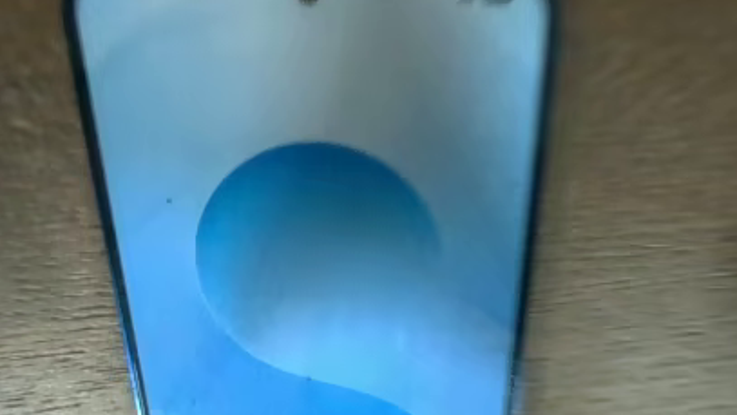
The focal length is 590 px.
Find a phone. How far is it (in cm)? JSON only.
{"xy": [312, 93], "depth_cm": 10.2}
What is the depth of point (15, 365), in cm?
12.5
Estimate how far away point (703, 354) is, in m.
0.12
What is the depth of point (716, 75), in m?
0.10
